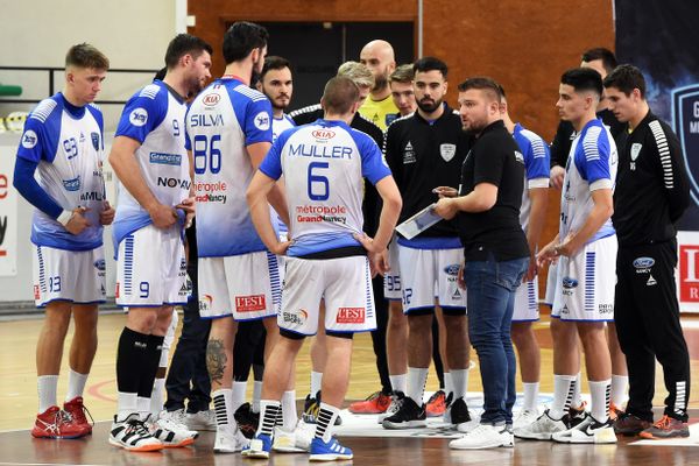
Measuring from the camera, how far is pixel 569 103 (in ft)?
47.1

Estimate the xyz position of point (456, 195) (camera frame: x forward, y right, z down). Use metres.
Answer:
(14.38, 0.63, -0.22)

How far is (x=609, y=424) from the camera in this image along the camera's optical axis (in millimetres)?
14212

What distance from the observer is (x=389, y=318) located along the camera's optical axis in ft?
53.6

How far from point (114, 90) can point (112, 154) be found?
62.0 ft

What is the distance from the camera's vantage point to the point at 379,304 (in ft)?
57.8

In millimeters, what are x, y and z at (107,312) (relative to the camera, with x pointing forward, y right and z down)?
(28597, -2850, 941)

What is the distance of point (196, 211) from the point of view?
13760mm

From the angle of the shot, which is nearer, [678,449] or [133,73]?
[678,449]

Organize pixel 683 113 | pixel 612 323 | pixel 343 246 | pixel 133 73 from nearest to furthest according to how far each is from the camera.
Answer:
pixel 343 246 → pixel 612 323 → pixel 683 113 → pixel 133 73

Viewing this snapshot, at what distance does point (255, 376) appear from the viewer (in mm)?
15885

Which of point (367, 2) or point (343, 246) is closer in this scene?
point (343, 246)

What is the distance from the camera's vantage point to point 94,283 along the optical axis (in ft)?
48.8

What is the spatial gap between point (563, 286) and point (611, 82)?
137 cm

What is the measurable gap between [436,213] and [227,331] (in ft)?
5.15

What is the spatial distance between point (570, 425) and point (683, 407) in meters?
0.69

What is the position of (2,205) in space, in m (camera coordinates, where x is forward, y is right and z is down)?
(27.62, -3.95, -0.31)

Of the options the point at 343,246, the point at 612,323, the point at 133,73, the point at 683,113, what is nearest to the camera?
the point at 343,246

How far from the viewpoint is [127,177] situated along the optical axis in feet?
44.8

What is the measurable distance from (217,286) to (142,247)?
573 millimetres

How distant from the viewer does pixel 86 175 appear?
49.1 feet

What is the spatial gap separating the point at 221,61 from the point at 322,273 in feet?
56.5
